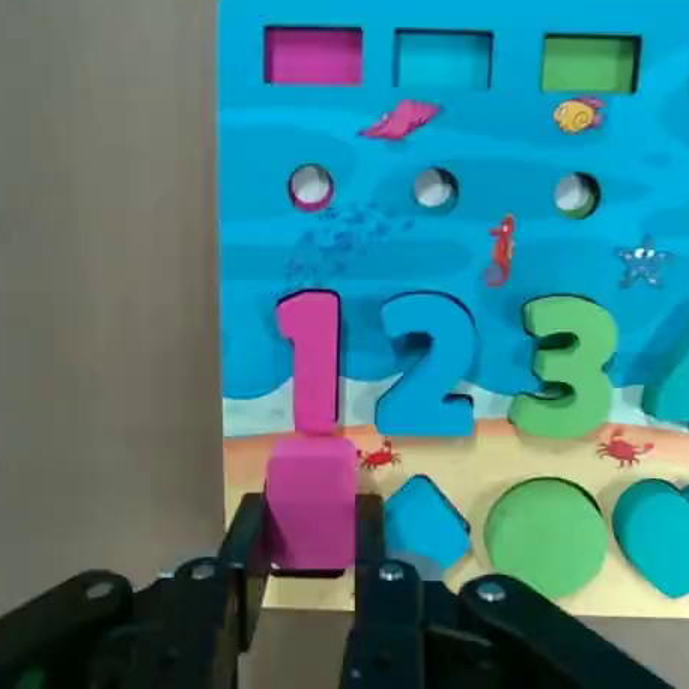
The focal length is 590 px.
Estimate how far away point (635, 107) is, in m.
0.149
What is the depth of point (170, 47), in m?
0.152
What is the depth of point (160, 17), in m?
0.150
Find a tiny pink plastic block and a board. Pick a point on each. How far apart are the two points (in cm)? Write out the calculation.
Tiny pink plastic block: at (310, 470), depth ≈ 14.6 cm
Board: at (521, 218), depth ≈ 15.4 cm
Difference in the image plane ≈ 8.5 cm
Depth difference = 15.4 - 14.6 = 0.8 cm
Straight-line distance = √(difference in the image plane² + depth difference²) = √(8.5² + 0.8²) = 8.5 cm
